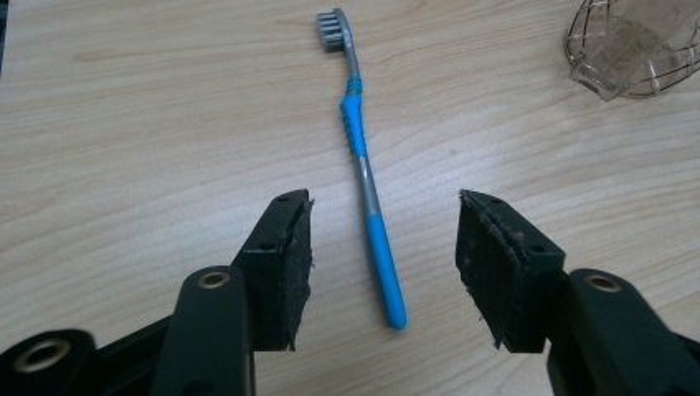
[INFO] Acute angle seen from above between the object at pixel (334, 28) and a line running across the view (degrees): 78°
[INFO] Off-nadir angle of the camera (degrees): 24°
